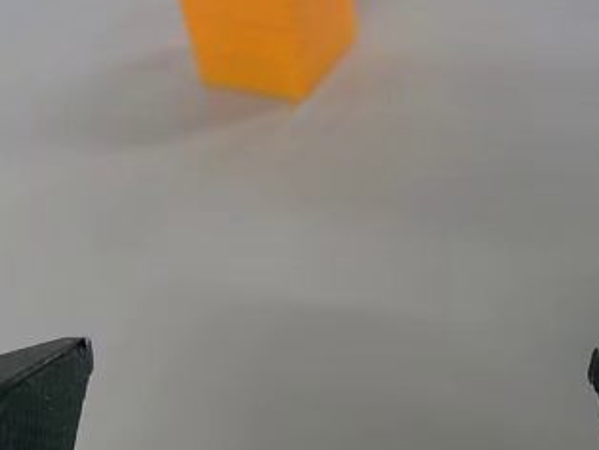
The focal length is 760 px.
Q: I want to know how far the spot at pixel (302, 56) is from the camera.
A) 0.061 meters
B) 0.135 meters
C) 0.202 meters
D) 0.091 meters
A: C)
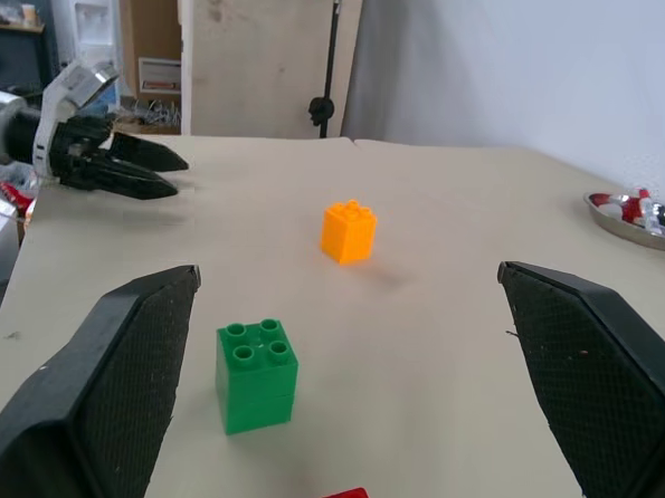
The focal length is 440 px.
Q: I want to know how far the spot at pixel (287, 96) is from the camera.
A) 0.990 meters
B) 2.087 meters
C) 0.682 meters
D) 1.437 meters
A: A)
